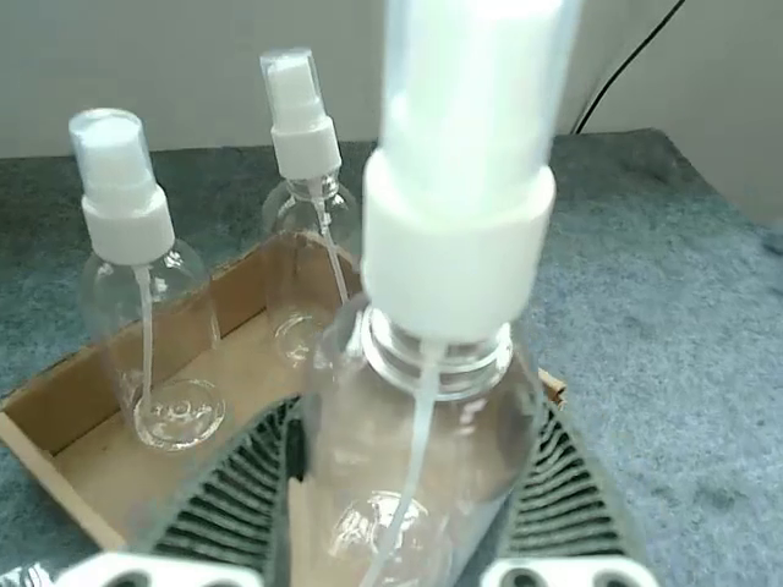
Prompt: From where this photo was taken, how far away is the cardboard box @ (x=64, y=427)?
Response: The depth is 22 cm.

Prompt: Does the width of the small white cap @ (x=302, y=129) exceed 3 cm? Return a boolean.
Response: false

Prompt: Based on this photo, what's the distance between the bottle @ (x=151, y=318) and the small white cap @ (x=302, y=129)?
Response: About 8 cm apart.

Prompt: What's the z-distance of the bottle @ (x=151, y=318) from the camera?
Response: It's about 18 cm away.

